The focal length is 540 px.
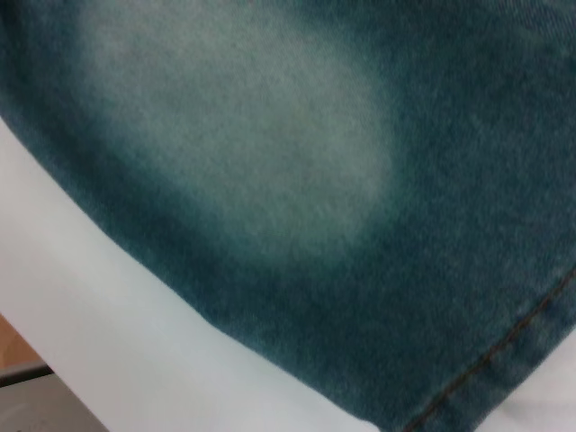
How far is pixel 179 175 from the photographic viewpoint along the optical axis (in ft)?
0.82

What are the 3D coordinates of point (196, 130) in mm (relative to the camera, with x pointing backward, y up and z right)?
(-246, 39, -44)

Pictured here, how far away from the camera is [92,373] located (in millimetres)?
264

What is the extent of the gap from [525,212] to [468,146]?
32 mm

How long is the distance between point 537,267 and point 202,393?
5.90 inches

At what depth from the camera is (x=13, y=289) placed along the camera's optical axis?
0.923 feet

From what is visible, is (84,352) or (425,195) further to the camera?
(84,352)

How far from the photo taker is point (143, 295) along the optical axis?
0.842ft

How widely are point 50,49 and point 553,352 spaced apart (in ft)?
0.86

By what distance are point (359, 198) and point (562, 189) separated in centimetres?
7.4

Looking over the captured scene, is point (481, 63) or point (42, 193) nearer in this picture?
point (481, 63)

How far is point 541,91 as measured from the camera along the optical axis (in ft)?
0.65

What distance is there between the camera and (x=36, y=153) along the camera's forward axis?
25.8 cm

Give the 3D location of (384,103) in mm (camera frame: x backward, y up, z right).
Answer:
(-219, 46, 36)

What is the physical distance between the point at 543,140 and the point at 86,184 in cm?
19.4

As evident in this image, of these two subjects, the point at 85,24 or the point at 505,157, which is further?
the point at 85,24

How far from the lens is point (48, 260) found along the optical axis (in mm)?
275

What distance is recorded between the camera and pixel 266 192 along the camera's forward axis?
9.27 inches

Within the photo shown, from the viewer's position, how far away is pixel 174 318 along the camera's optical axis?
25.1 cm

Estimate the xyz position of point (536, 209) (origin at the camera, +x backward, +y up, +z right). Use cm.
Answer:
(-20.0, 0.3, 8.8)

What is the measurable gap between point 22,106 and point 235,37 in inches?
4.34
